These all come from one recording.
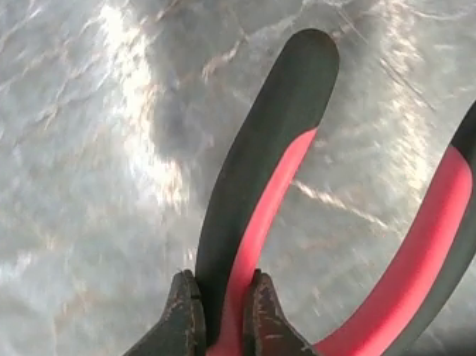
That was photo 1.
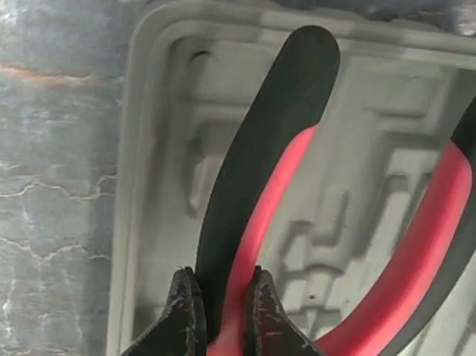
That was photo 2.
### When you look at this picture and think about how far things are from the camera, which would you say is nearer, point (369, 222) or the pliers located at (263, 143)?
The pliers located at (263, 143)

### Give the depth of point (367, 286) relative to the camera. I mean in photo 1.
21.2 centimetres

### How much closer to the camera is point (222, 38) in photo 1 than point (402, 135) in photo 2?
2.9 centimetres

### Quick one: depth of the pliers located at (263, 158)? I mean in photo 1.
11.7 centimetres

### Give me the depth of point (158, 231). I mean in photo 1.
19.8 centimetres

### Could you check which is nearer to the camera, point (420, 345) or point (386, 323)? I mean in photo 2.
Point (386, 323)

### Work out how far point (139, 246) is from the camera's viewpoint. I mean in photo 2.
20.5 centimetres

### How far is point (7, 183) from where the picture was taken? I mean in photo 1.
18.8 centimetres

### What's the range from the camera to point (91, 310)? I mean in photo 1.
21.1 centimetres

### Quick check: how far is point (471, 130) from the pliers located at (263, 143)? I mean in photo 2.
4.6 centimetres

